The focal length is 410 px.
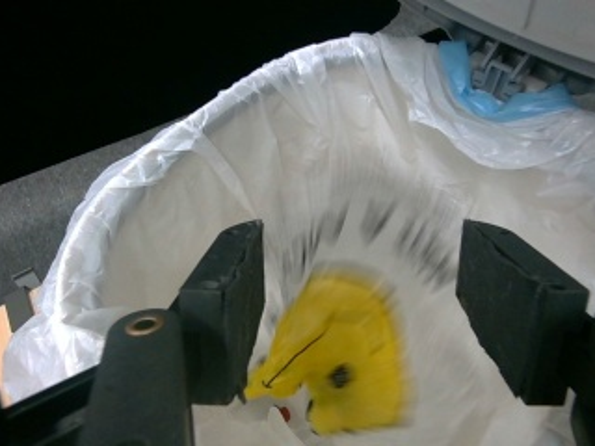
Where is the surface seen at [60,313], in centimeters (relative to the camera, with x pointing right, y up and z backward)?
(-7.6, -2.9, -13.6)

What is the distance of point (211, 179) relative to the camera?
201 mm

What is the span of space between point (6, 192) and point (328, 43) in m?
1.426

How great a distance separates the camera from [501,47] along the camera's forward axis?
0.557ft

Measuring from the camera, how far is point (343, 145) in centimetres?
24.5

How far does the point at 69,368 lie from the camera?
12.4 cm

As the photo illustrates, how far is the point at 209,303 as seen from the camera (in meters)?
0.072

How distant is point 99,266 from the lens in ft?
0.497

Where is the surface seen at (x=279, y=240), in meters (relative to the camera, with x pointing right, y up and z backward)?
(-0.011, -0.012, -0.275)

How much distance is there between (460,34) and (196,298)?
0.574ft

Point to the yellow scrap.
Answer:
(333,357)

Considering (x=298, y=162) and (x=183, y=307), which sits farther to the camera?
(x=298, y=162)

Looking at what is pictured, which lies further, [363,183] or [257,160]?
[363,183]

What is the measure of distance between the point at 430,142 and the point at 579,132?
6.8 cm

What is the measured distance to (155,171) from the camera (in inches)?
6.77

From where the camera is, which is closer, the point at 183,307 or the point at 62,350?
the point at 183,307

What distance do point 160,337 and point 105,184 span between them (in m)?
0.118

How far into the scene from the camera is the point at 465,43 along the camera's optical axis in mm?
180
